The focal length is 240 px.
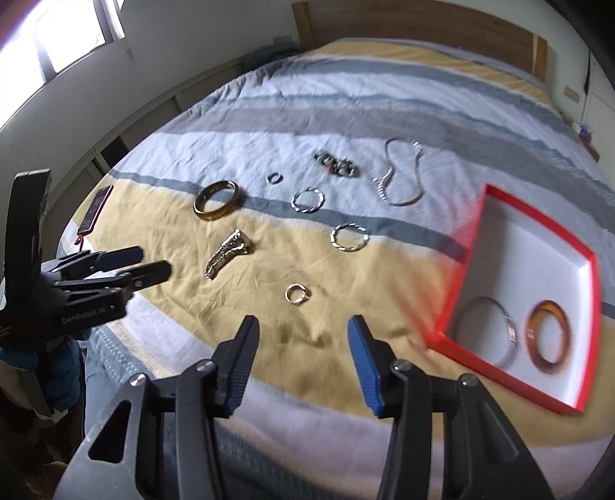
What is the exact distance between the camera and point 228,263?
0.253 m

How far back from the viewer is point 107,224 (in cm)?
35.4

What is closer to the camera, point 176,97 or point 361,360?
point 361,360

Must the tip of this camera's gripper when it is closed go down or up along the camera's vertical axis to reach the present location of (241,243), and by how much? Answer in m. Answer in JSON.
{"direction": "up", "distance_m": 0.054}

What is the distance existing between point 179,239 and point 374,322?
0.266 m

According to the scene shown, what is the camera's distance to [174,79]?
0.994 m

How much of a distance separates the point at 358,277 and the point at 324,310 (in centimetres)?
4.3

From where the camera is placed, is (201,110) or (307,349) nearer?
(307,349)

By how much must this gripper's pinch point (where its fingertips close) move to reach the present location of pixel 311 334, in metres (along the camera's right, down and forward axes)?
(0.005, 0.026, 0.062)

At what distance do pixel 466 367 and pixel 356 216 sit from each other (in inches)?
7.53

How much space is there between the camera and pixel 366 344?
9.0 cm

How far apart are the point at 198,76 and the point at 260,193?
1.558 meters

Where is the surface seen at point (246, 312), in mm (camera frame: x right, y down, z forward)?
(-54, 50, 212)

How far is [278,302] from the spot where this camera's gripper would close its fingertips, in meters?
0.088

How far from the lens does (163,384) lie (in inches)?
2.59

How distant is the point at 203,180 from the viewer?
36.3cm

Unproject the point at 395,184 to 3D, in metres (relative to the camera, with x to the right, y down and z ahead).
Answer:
(0.116, -0.095, 0.274)

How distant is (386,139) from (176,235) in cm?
36.0

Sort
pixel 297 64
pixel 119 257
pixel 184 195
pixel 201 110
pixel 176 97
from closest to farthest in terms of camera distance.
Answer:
pixel 119 257, pixel 184 195, pixel 201 110, pixel 297 64, pixel 176 97

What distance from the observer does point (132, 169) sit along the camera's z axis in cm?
46.8

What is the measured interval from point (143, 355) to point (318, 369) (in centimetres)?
19.7

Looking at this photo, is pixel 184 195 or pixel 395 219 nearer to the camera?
pixel 395 219

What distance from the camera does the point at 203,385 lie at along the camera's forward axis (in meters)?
0.065

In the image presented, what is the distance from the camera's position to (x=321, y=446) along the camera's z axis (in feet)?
0.445

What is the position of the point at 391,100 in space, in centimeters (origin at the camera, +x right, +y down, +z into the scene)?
(20.9, -37.6, 44.2)

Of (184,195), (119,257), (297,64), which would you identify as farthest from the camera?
(297,64)

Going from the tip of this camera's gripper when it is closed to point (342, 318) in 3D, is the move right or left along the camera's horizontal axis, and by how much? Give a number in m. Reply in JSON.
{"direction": "right", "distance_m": 0.031}
